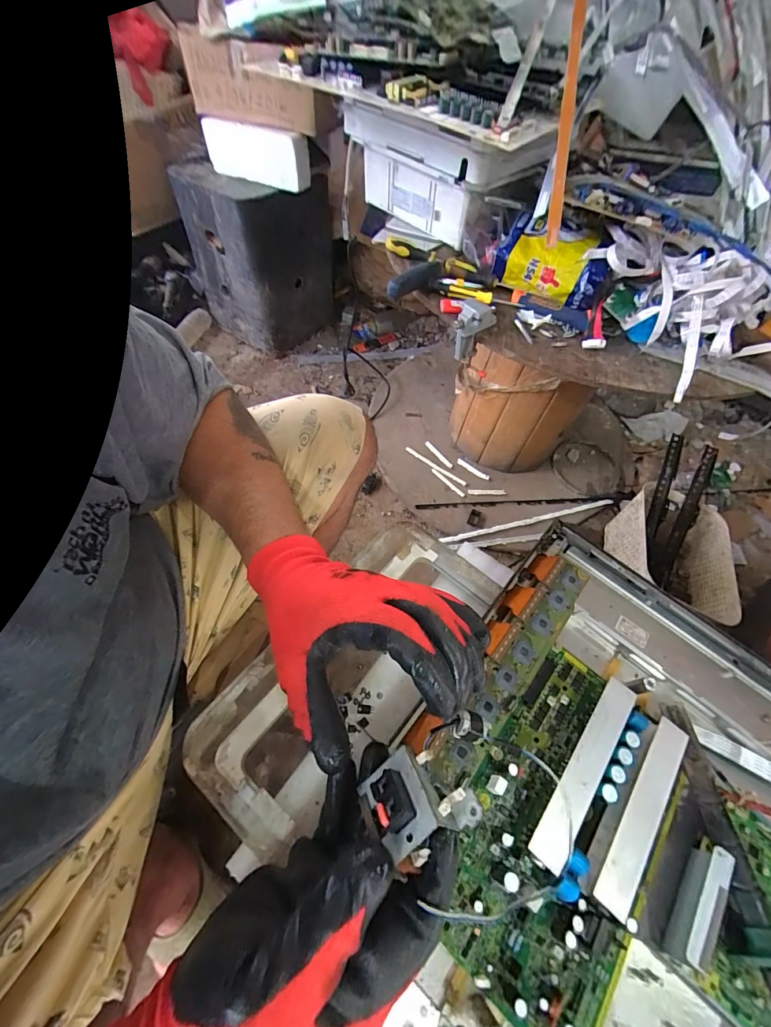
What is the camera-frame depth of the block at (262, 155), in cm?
93.9
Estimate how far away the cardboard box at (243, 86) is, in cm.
85.0
